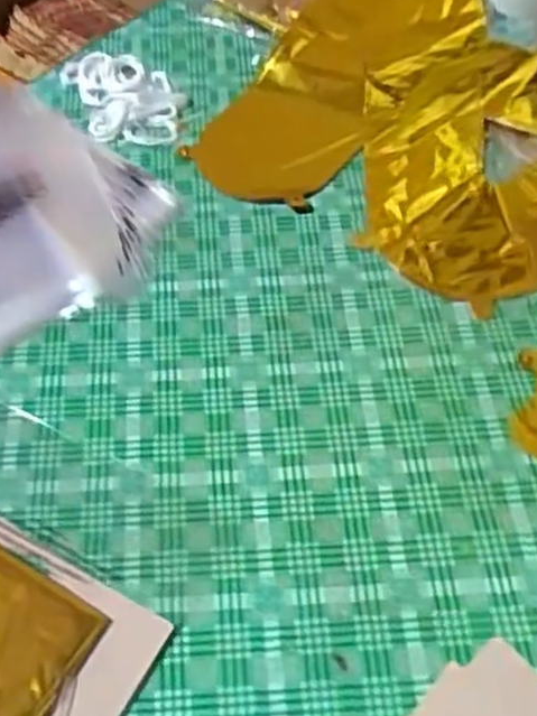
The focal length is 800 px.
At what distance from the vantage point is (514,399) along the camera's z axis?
0.56 m

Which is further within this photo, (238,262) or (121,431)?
(238,262)

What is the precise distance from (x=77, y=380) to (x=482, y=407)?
0.915 ft

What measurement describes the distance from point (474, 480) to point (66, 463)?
0.26 meters

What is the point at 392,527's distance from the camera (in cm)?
50.7

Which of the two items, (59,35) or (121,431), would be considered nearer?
(121,431)

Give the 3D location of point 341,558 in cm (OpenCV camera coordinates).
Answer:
(4.3, 12.2, 49.3)

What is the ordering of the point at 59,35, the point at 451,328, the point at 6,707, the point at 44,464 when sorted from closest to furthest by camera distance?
1. the point at 6,707
2. the point at 44,464
3. the point at 451,328
4. the point at 59,35

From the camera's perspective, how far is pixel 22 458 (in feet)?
1.69

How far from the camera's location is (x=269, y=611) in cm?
47.2

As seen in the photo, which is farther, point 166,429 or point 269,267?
point 269,267

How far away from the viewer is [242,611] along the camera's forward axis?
47.0 centimetres

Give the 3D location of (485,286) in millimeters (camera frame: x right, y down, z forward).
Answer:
(163, -54, 617)

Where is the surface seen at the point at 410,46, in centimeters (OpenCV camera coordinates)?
(12.9, -28.4, 73.6)

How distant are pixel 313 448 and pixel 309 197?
22.6 cm

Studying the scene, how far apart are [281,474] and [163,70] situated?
413mm

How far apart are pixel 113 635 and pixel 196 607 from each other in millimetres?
50

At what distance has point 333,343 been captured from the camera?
22.90 inches

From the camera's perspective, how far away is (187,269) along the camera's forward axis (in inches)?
24.15

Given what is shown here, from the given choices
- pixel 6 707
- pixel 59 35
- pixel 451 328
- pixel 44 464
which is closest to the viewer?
pixel 6 707

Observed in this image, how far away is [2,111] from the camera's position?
0.67 m

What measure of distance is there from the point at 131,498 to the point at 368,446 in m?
0.16

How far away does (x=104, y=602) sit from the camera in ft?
1.52
